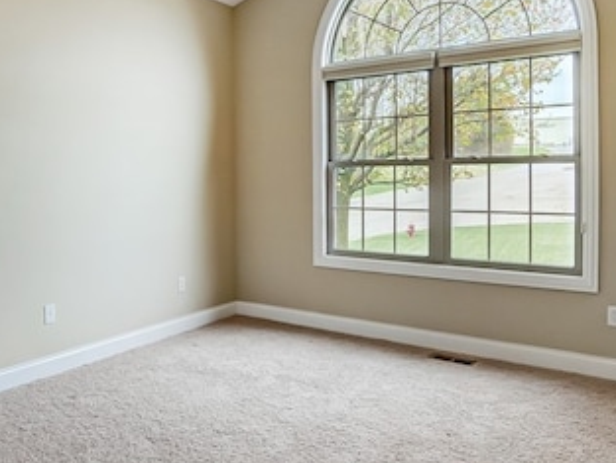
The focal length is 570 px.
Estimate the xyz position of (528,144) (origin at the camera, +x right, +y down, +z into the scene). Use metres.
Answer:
(1.45, -0.60, 4.10)

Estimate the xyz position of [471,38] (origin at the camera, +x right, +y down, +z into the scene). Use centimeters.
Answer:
(113, -138, 420)

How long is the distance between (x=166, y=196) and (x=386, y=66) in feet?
6.53

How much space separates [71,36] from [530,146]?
10.4 ft

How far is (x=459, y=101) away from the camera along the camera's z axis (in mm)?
4286

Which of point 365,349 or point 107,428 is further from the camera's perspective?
point 365,349

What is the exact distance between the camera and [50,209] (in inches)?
138

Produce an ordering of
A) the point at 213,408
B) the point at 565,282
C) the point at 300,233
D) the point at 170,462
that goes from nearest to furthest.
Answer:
1. the point at 170,462
2. the point at 213,408
3. the point at 565,282
4. the point at 300,233

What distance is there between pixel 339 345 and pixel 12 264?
7.81 ft

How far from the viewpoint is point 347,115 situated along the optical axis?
474 cm

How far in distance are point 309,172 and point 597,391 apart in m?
2.43

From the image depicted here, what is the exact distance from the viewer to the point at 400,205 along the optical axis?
4.61 m

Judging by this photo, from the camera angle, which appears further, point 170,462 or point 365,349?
point 365,349

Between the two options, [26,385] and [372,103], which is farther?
[372,103]

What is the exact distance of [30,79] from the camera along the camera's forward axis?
3303 mm

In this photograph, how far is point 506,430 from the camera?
122 inches

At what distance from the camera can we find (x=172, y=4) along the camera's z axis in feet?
14.3

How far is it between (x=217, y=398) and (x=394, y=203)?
6.99 feet

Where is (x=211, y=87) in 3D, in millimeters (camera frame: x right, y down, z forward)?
(-854, -1257, 4834)

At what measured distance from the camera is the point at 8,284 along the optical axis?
3.29 m

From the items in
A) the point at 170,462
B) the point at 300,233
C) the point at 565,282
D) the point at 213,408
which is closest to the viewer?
the point at 170,462

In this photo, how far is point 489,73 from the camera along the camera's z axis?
418 cm

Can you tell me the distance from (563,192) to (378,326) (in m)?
1.61
